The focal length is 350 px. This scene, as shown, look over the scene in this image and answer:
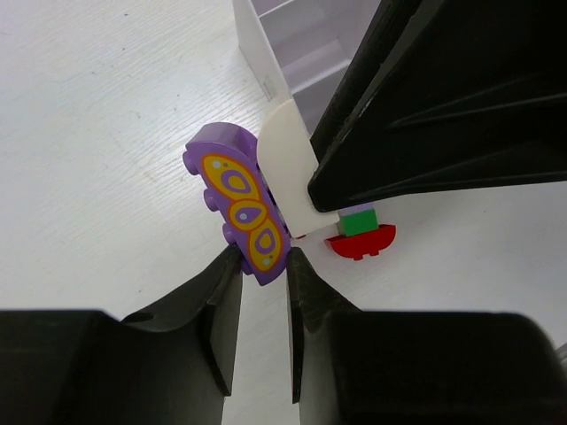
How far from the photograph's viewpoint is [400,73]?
3.67 inches

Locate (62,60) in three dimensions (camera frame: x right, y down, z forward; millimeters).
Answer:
(-207, -150, 332)

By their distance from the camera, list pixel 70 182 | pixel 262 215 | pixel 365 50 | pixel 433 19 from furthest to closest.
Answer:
1. pixel 70 182
2. pixel 262 215
3. pixel 365 50
4. pixel 433 19

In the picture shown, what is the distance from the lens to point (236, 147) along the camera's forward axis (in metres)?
0.121

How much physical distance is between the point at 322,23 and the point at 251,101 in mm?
97

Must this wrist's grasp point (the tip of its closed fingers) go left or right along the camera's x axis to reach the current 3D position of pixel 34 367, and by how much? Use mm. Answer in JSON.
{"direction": "left", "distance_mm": 17}

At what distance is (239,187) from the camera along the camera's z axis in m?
0.124

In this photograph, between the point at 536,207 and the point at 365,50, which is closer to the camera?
the point at 365,50

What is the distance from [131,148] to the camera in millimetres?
337

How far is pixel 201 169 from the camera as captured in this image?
0.398ft

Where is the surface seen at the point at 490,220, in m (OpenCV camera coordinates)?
(0.223, 0.005, 0.360)

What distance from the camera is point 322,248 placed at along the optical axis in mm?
350

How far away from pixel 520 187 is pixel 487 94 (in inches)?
13.11

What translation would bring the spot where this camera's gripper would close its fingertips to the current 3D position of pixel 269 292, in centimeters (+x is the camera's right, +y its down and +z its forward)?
(-0.2, 6.0, 19.8)

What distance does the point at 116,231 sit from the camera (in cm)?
33.7

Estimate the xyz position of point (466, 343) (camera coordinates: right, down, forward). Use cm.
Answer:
(1.8, 1.2, 3.2)

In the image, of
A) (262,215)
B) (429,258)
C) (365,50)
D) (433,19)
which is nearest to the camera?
(433,19)

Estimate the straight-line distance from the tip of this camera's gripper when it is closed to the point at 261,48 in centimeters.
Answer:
17.6

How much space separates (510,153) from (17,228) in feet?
1.296

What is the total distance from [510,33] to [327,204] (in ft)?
0.224

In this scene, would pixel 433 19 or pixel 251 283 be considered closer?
pixel 433 19

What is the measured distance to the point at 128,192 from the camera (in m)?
0.338

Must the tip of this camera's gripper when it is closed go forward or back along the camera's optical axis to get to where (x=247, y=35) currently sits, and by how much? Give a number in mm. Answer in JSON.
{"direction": "forward", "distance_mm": 133}

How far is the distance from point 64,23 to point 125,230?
209 mm

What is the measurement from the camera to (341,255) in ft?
1.051

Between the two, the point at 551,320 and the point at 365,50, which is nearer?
the point at 365,50

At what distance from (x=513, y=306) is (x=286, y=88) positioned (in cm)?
32.6
